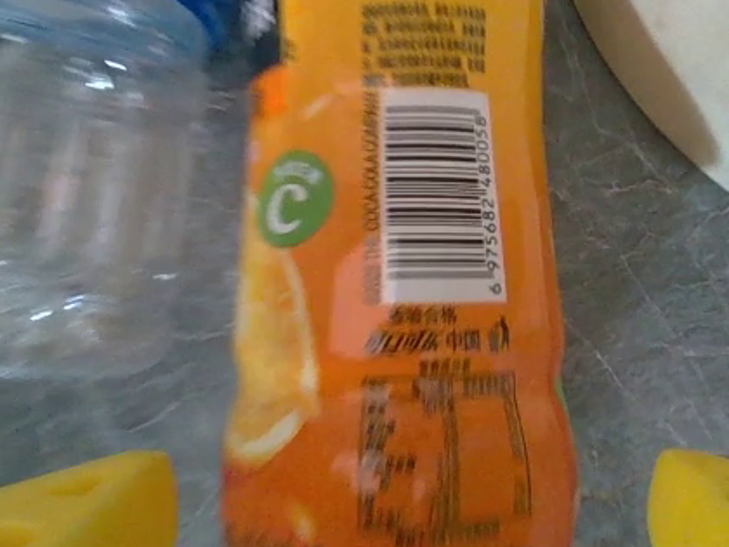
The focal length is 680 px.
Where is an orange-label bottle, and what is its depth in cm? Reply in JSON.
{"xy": [400, 500], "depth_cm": 9.3}
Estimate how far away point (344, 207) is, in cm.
10.2
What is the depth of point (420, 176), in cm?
10.3
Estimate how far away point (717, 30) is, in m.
0.107
